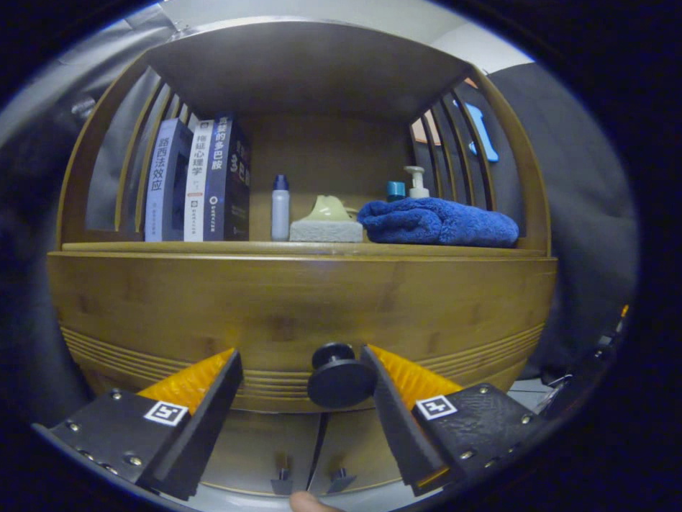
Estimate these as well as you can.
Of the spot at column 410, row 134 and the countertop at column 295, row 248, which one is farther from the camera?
the spot at column 410, row 134
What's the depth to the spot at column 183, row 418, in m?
0.049 meters
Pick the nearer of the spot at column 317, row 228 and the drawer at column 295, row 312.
the drawer at column 295, row 312
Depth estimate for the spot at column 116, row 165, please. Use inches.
13.8 inches
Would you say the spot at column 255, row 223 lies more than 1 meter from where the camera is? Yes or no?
no
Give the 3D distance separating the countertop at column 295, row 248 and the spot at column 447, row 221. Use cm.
14.9 centimeters
